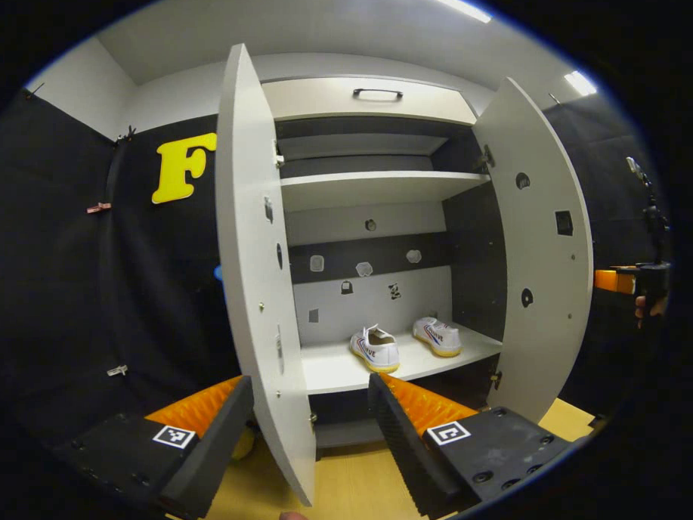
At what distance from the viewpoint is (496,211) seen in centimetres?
46.4

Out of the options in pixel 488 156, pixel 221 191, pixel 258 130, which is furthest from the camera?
pixel 488 156

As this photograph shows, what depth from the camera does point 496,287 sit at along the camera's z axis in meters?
0.492

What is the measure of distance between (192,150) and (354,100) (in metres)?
0.688

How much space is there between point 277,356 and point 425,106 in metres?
0.633

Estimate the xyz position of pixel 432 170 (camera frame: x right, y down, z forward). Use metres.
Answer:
(0.295, -0.331, 0.717)

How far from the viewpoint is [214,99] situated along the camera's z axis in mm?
757

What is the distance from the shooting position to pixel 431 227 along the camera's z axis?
72.7 cm

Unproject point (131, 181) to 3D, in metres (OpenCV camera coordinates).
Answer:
(-0.840, -0.375, 0.630)

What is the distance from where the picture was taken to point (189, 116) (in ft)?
2.396

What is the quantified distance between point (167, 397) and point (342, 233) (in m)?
0.983

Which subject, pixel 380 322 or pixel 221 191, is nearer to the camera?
pixel 221 191

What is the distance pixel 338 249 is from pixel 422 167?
1.360 feet

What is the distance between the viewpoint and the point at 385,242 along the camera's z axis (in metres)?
0.704

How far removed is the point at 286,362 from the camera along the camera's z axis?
261 mm

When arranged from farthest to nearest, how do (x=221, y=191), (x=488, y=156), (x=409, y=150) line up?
(x=409, y=150)
(x=488, y=156)
(x=221, y=191)

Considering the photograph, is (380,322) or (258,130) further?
(380,322)

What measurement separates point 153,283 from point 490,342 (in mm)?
1059

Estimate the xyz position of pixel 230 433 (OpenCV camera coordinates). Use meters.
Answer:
(-0.051, 0.095, 0.077)

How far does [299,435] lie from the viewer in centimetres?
24.6

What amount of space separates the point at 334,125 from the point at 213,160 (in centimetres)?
54.5

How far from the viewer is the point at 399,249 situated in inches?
27.99

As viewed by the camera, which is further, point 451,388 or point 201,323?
point 201,323
